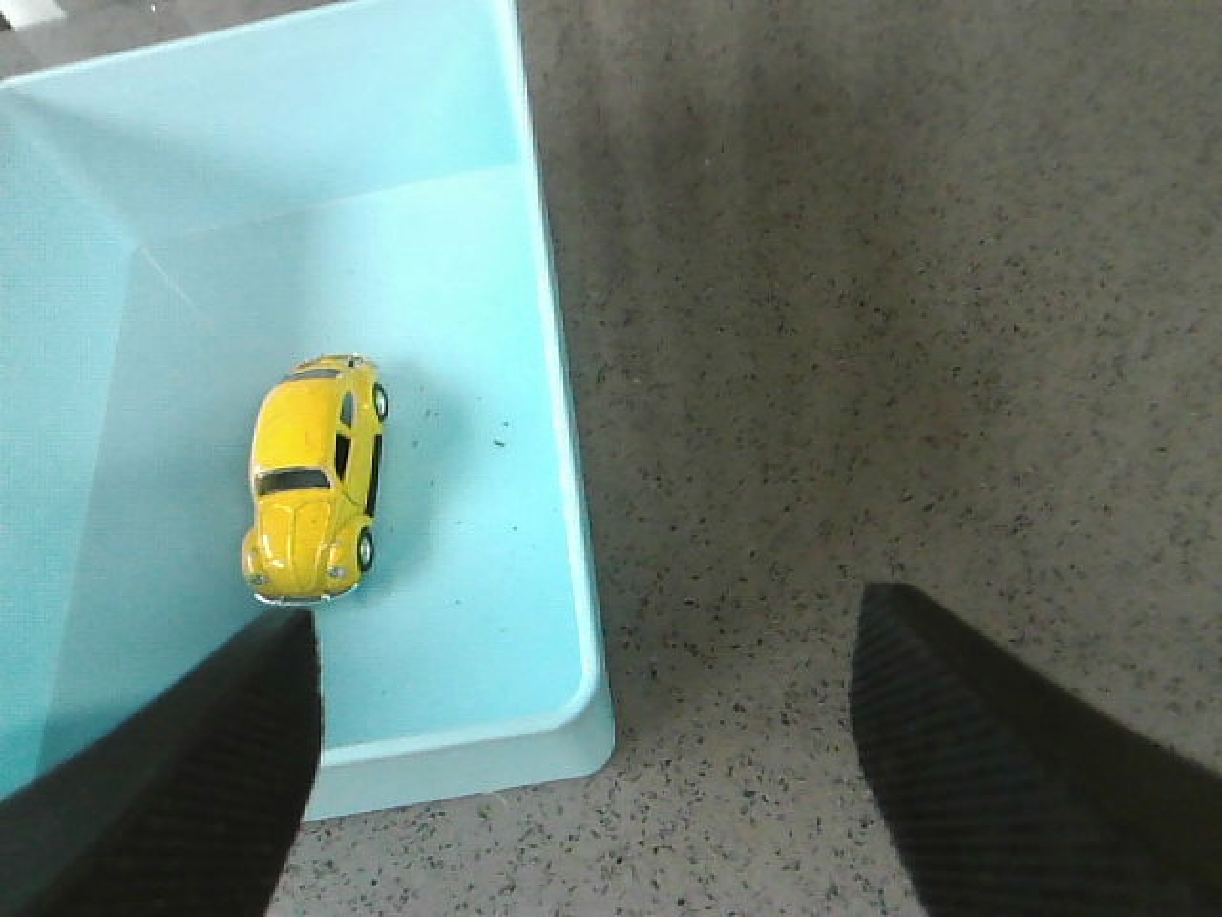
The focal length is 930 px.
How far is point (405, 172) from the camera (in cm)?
47.8
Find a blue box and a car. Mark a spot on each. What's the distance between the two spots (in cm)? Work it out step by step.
Blue box: pixel (243, 201), depth ≈ 47.8 cm
Car: pixel (316, 449), depth ≈ 36.4 cm
Difference in the image plane ≈ 14.2 cm
Depth difference = 47.8 − 36.4 = 11.4 cm
Distance = √(difference in the image plane² + depth difference²) = √(14.2² + 11.4²) = 18.2 cm
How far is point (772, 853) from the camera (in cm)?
30.9
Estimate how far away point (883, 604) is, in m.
0.106
